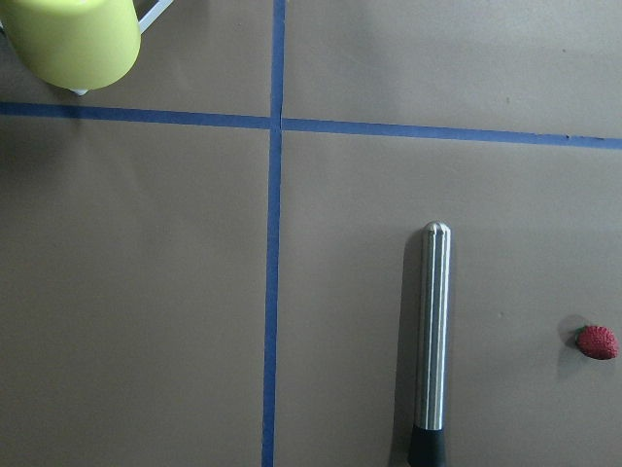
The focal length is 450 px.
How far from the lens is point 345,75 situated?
0.379 meters

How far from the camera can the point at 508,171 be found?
0.402m

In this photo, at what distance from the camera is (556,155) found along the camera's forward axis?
40.8 centimetres

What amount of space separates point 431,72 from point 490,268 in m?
0.179

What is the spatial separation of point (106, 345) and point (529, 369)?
1.199 ft

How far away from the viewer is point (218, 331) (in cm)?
37.0

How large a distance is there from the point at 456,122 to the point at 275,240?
18.8 centimetres

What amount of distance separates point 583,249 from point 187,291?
1.165 feet

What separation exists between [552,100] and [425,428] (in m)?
0.309

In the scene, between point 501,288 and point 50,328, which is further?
point 501,288

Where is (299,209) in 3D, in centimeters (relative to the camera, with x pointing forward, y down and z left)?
(37.7, -2.2, 1.0)

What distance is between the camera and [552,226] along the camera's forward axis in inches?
16.11

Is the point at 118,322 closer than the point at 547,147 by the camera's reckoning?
Yes

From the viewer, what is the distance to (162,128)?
1.181 feet

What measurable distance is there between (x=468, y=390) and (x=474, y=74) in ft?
0.916

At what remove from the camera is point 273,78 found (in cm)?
37.1

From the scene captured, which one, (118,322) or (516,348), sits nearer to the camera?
(118,322)

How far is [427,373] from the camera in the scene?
0.378 metres

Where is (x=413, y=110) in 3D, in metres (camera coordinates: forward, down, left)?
(0.389, -0.108, -0.088)

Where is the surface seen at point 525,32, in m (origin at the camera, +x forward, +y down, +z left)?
(0.401, -0.181, -0.190)

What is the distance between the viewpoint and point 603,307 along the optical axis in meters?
0.419
